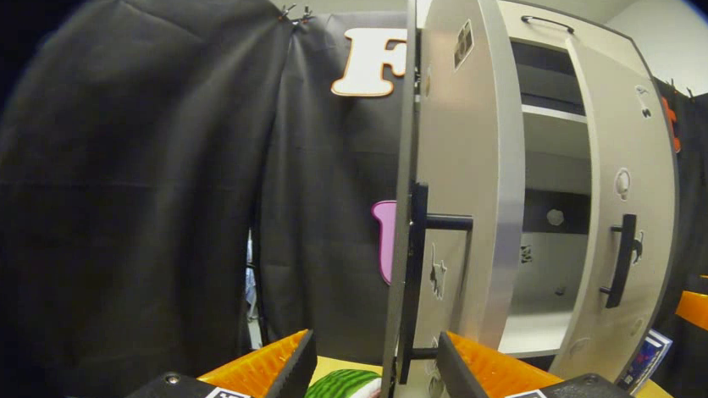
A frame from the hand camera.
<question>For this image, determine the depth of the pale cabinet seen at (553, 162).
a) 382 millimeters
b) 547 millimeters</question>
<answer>b</answer>
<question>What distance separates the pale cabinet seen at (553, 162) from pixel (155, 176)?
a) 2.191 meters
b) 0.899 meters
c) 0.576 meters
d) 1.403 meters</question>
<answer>b</answer>
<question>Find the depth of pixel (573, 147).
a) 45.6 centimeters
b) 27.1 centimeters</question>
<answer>a</answer>
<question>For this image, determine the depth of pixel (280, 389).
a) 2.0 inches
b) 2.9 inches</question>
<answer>b</answer>
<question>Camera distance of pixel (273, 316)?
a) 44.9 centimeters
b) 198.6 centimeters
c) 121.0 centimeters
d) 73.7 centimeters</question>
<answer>d</answer>
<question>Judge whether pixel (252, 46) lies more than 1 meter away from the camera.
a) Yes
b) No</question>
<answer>b</answer>
